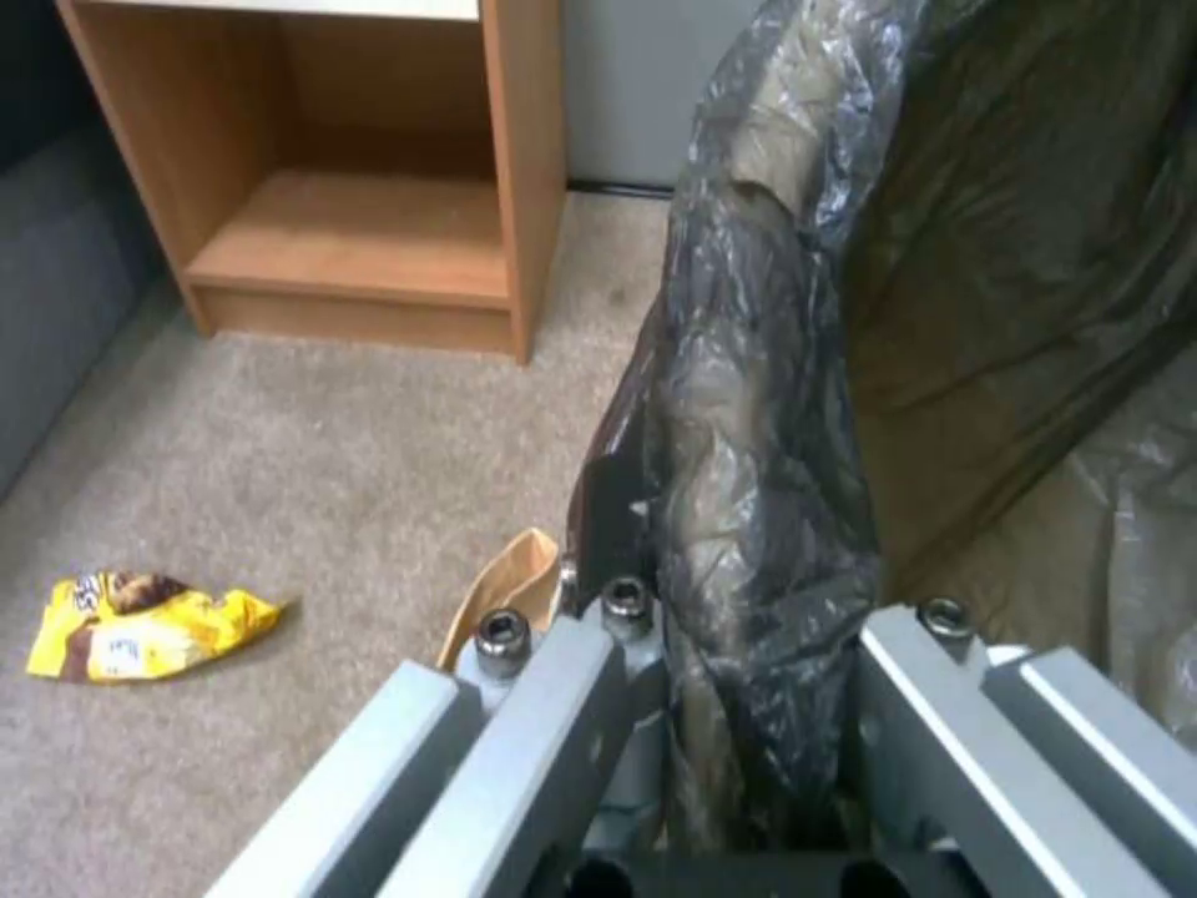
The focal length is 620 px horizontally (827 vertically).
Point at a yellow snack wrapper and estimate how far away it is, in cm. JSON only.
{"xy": [114, 625], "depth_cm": 46.8}
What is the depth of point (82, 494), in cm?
57.9
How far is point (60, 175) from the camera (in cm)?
62.0
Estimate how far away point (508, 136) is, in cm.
56.7
